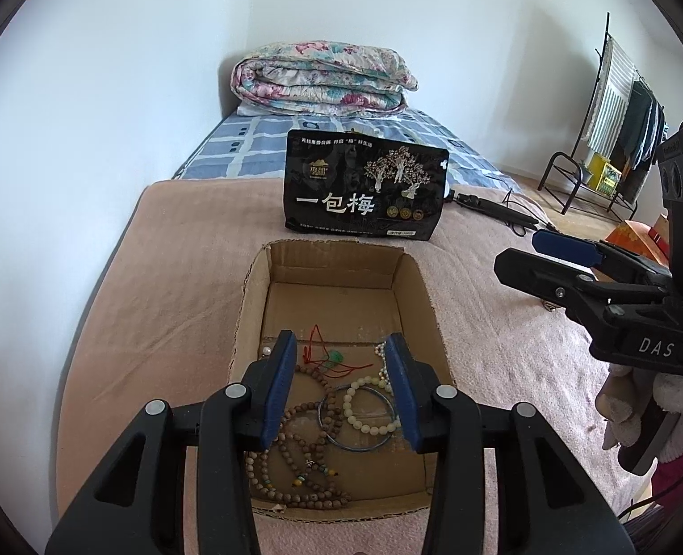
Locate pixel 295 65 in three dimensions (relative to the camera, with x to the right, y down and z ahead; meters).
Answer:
(-0.169, -0.779, 0.788)

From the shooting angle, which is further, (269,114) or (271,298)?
(269,114)

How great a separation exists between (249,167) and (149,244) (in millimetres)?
320

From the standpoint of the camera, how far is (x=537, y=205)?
638 mm

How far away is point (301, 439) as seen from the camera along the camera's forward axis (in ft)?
0.675

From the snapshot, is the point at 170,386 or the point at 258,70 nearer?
the point at 170,386

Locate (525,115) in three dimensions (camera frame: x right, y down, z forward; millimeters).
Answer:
(1363, -1170, 1422)

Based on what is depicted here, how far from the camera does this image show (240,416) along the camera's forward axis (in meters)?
0.071

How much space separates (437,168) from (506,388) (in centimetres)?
31.4

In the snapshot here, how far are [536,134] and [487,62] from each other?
743 millimetres

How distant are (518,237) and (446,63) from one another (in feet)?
4.595

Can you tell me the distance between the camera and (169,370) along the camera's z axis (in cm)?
23.3

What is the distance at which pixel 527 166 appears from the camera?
1.746m

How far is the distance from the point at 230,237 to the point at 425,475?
0.386m

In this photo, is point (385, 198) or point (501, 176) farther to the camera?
point (501, 176)

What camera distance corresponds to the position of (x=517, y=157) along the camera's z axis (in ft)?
5.515

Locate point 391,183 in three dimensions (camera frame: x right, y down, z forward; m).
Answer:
(0.072, -0.135, 0.378)

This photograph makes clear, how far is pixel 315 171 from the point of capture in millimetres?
357

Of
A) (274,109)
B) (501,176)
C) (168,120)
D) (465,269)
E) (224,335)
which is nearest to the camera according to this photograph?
(224,335)

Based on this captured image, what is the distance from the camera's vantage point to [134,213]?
394 millimetres

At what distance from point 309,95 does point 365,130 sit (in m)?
0.275

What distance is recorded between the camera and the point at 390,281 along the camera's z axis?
33.5 centimetres

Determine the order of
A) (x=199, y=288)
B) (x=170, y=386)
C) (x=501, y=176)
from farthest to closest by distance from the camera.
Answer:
(x=501, y=176) > (x=199, y=288) > (x=170, y=386)
